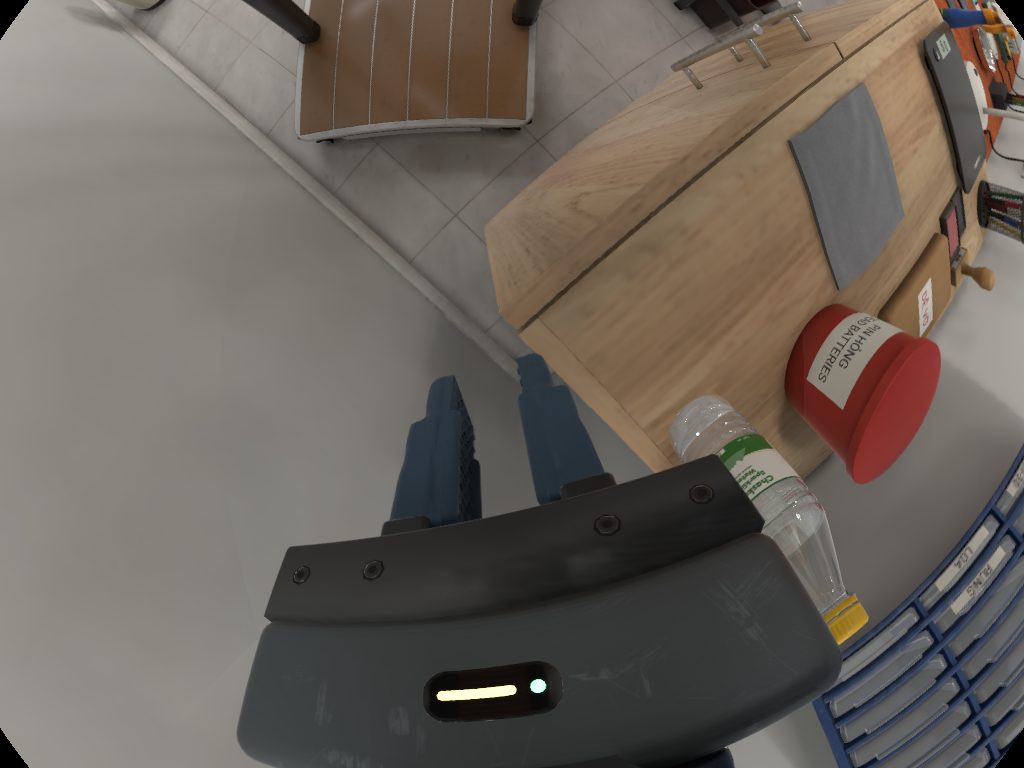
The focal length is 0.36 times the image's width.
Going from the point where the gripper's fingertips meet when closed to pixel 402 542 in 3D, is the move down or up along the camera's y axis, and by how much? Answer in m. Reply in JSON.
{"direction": "down", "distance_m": 0.026}

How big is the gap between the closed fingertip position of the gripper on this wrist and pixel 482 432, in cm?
51.8

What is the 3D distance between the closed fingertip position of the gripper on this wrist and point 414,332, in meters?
0.611

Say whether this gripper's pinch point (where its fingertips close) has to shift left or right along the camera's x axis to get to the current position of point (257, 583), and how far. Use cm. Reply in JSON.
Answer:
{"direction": "left", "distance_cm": 17.3}

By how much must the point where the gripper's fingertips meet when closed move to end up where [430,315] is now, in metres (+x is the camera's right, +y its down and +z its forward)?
(-0.188, -0.169, 0.713)

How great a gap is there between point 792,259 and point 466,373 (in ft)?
2.162

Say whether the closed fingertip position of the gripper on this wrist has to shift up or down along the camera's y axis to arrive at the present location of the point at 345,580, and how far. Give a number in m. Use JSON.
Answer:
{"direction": "down", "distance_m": 0.033}

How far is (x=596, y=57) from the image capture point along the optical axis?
2.349 ft

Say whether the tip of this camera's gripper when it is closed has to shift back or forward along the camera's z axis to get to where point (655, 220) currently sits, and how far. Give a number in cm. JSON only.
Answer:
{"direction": "forward", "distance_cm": 6.0}

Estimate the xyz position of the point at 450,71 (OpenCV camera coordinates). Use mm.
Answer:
(-138, -701, 619)

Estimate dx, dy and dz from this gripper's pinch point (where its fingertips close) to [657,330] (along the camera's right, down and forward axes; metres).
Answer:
(0.112, -0.043, 0.098)

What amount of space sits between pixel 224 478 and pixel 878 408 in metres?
0.493

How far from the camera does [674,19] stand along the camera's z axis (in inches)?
25.14

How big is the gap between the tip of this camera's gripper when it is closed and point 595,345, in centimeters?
12.3

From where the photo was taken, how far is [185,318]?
0.892ft

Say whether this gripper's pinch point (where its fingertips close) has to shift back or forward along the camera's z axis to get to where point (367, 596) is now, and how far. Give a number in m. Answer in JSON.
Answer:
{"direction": "back", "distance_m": 0.099}

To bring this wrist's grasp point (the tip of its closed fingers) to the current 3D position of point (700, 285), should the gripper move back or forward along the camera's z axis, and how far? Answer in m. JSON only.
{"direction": "forward", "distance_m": 0.083}

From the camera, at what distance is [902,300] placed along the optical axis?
0.236 metres

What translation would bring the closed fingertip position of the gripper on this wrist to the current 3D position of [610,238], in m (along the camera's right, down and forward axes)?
(0.070, -0.097, 0.066)

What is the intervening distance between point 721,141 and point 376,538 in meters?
0.287
